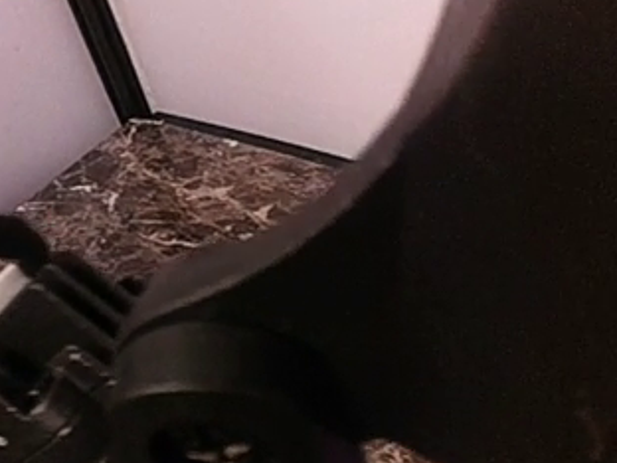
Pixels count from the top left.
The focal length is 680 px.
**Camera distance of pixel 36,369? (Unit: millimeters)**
89 millimeters.

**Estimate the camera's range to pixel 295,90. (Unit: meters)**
0.589 meters.

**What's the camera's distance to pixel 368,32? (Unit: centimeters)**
49.8 centimeters.

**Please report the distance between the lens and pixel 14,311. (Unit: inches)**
3.5 inches.

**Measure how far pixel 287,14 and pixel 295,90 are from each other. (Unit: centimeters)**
7.4 centimeters.

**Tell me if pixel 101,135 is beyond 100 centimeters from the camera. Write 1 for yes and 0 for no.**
0

